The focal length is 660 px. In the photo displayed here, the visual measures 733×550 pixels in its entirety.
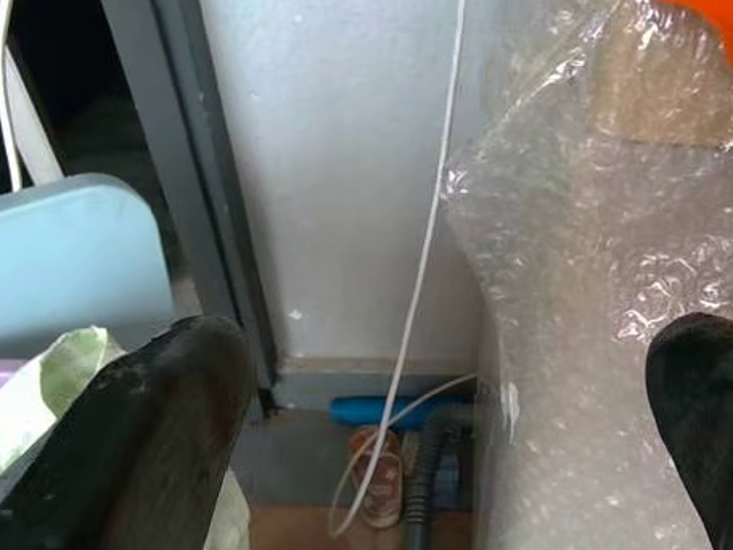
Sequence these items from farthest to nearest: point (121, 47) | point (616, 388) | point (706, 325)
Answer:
1. point (121, 47)
2. point (616, 388)
3. point (706, 325)

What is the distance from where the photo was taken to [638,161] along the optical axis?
7.50 inches

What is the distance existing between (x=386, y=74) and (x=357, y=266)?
0.882 ft

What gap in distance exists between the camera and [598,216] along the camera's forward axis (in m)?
0.206

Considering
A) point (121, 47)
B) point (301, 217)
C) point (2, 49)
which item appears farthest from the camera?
point (301, 217)

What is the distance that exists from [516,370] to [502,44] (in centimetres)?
13.8

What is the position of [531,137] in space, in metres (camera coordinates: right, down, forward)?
(0.052, -0.043, 0.204)

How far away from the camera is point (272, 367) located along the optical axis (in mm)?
1006

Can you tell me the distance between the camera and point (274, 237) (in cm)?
90.2

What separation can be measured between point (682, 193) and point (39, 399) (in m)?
0.288

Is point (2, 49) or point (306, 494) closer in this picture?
point (2, 49)

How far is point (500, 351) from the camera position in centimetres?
30.1

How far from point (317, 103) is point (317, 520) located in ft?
1.860

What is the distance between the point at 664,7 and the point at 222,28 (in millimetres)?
650

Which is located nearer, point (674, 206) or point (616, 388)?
point (674, 206)

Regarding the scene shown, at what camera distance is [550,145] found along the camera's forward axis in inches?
7.99

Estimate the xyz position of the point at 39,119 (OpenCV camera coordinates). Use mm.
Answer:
(-443, -210, 933)

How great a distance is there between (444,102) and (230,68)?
247 mm

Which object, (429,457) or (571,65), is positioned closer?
(571,65)

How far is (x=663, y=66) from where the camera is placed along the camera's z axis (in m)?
0.175

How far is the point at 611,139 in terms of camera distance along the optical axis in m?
0.191

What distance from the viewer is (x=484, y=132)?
0.211 metres

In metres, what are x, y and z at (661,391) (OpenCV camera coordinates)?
(0.046, 0.018, 0.098)
